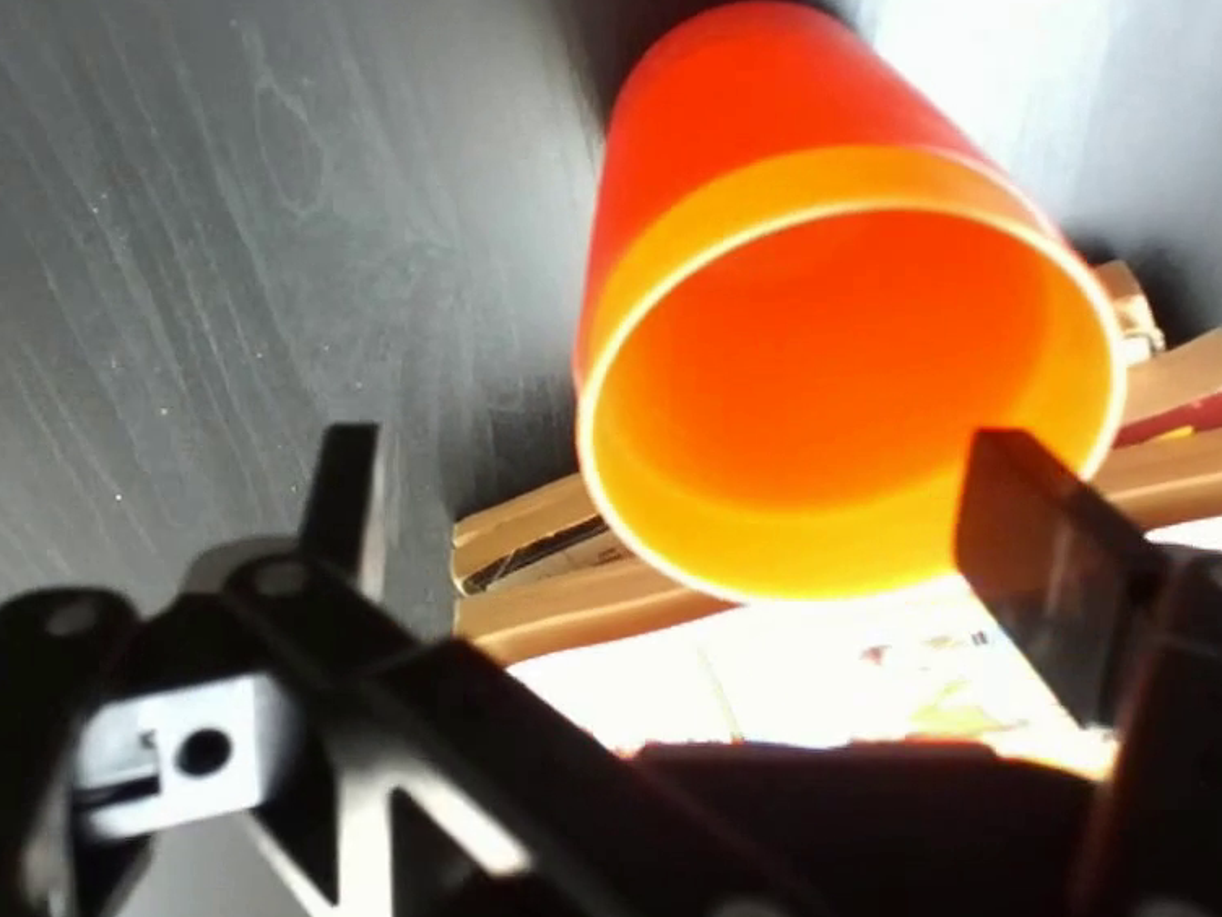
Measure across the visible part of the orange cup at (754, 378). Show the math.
Physical span ≈ 7.6 cm
Edges: (612, 525), (976, 151)
Span in the image = sqrt((976 - 612)^2 + (525 - 151)^2) = 522 px
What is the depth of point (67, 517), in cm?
34.1
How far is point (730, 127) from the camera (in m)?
0.19
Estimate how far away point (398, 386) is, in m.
0.31
